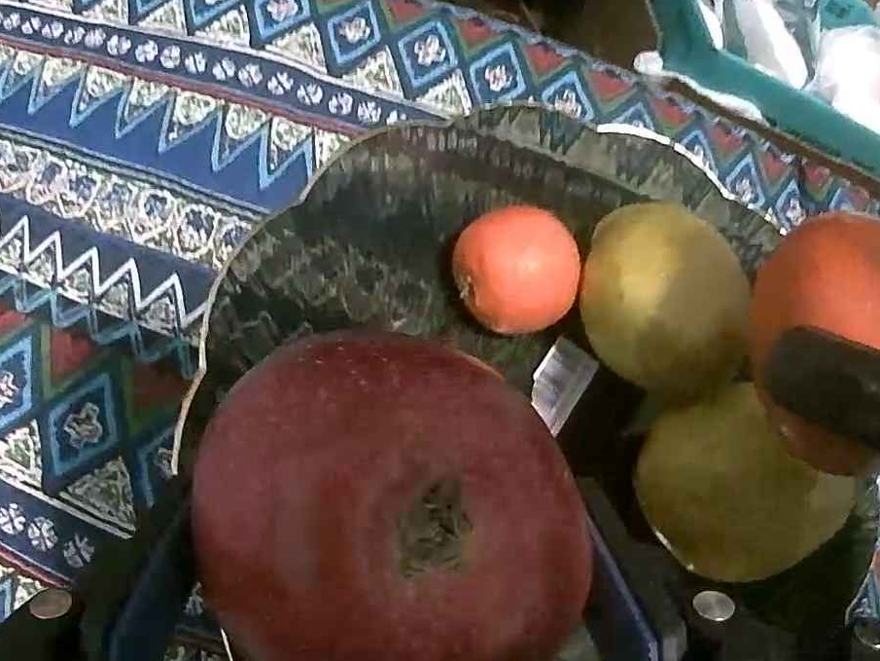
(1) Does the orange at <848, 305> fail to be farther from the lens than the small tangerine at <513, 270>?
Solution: Yes
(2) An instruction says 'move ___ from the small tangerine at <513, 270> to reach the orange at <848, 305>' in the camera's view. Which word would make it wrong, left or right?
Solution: Left
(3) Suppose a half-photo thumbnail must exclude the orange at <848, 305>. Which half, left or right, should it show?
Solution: Left
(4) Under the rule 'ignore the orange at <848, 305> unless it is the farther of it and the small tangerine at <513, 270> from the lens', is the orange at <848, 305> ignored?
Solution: Yes
